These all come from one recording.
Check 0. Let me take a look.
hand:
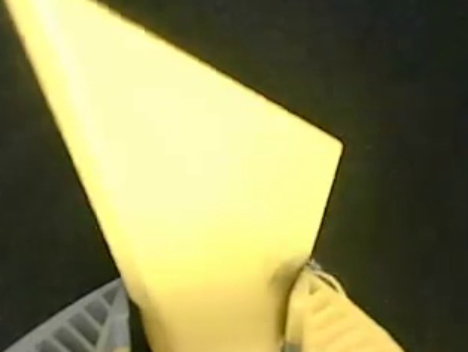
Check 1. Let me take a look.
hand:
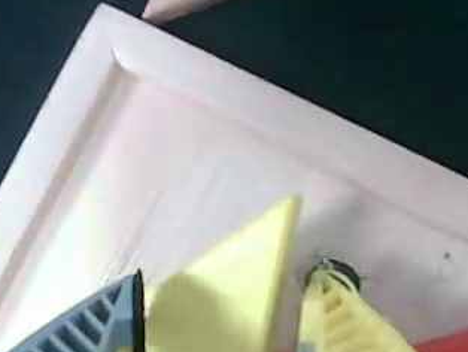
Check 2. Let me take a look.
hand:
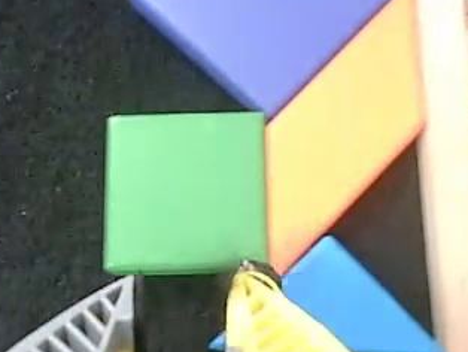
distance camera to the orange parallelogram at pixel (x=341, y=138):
15 cm
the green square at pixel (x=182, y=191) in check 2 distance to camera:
15 cm
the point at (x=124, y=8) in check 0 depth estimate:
11 cm
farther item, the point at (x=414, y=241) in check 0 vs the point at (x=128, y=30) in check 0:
the point at (x=414, y=241) in check 0
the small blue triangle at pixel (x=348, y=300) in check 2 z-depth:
14 cm
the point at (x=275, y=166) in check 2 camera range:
15 cm
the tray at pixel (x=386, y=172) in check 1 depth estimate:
13 cm
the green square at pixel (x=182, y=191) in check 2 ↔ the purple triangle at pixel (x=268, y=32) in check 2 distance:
4 cm
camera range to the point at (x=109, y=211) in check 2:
14 cm
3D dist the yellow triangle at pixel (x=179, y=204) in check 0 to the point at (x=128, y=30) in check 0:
3 cm
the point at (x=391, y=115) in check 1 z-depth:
13 cm
